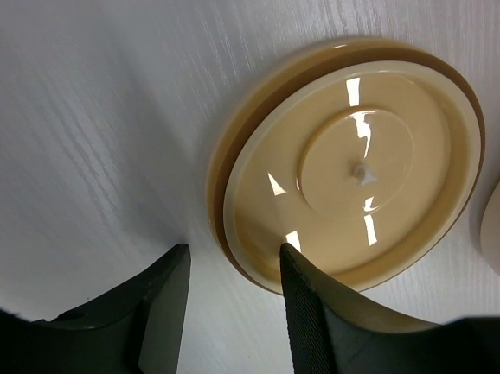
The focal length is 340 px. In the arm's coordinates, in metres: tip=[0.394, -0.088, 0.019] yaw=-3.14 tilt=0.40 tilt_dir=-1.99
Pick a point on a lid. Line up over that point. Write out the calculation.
Lid: pixel (357, 173)
Spot straight below the gripper: (232, 251)
Error right in the image: about 0.049 m
Error up in the image: about 0.036 m
Image right, in the arm's axes = (cos(yaw), sin(yaw)) = (cos(-3.14), sin(-3.14)) = (-1.000, -0.002)
Image up, in the arm's axes = (-sin(yaw), cos(yaw)) = (0.002, -1.000)
Move = error right * image right + error up * image up = 0.049 * (-1.000, -0.002) + 0.036 * (0.002, -1.000) = (-0.049, -0.036) m
Goal = tip + move = (0.394, -0.088) + (-0.049, -0.036) = (0.345, -0.124) m
Length of the move = sqrt((-0.049)^2 + (-0.036)^2) = 0.061 m
Lined up before the move (within 0.02 m)? 0.061 >= 0.02, so no
